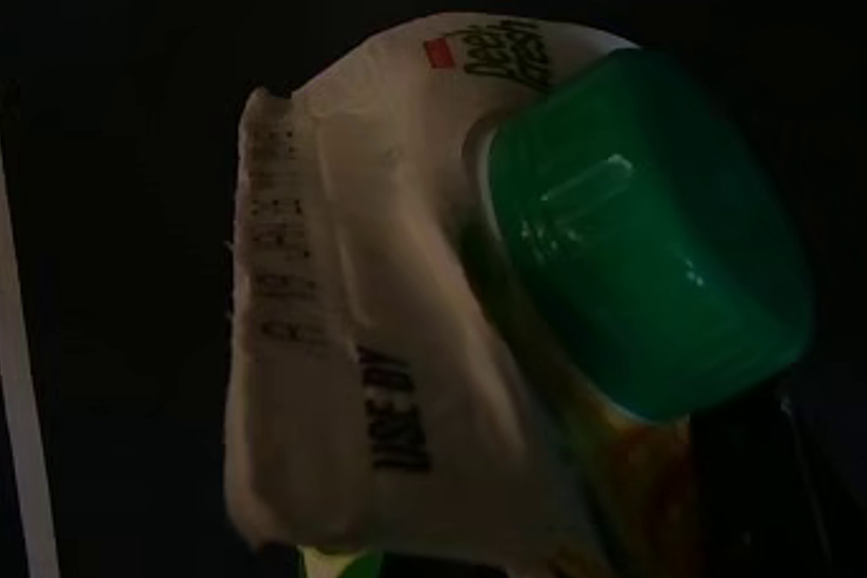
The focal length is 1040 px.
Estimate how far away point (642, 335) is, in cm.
6.7
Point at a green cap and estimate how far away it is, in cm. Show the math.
Position in the image: (652, 247)
Edge pixels: (558, 88), (739, 390)
Size in pixels = √((739 − 558)² + (390 − 88)²) = 352 px
Actual size ≈ 2.4 cm
Distance from the camera = focal length × actual size ÷ size in pixels = 1040 × 2.4 ÷ 352 = 7.1 cm
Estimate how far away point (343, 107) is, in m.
0.09
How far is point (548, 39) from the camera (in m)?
0.10
